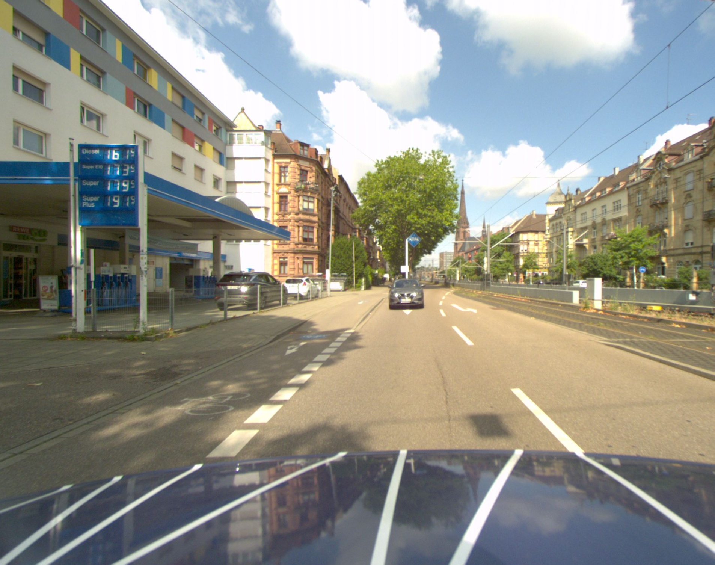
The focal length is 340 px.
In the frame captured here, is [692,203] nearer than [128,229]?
No

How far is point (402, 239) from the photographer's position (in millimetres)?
54928

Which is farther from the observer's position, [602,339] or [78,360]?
[602,339]

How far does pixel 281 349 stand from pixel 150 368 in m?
2.65

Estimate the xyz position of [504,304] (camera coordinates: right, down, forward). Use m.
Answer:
(8.54, 1.28, 18.64)

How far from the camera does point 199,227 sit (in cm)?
2196

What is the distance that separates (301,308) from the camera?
17.1 meters

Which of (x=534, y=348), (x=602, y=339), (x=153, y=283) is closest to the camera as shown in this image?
(x=534, y=348)

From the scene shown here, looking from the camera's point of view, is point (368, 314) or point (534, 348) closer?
point (534, 348)

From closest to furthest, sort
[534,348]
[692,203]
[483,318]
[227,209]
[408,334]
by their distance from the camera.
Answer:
[534,348], [408,334], [483,318], [227,209], [692,203]

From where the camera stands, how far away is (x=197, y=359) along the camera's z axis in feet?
24.8

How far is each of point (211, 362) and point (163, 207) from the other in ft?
32.6

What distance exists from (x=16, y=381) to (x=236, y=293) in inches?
244

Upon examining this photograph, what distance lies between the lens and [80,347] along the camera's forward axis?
8.16 meters

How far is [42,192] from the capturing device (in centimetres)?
1279

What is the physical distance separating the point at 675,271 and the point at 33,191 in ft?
192

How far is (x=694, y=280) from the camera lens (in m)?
30.4

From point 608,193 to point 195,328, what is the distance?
6608 centimetres

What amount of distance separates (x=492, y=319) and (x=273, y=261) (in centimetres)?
3262

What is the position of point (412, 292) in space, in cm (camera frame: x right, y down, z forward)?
(303, 54, 1761)

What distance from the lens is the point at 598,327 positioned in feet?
32.0

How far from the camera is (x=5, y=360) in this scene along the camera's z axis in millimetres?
7187

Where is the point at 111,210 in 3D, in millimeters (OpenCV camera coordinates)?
(-5322, -1593, 8398)
